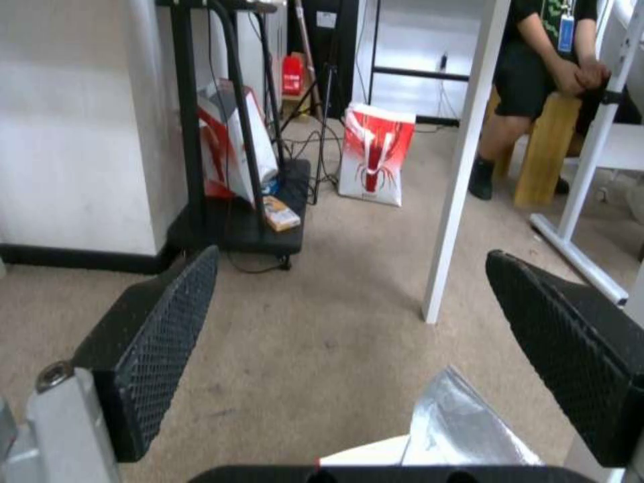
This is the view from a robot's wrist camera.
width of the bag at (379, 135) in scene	27 centimeters
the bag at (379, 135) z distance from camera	142 centimeters
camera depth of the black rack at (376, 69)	253 centimeters
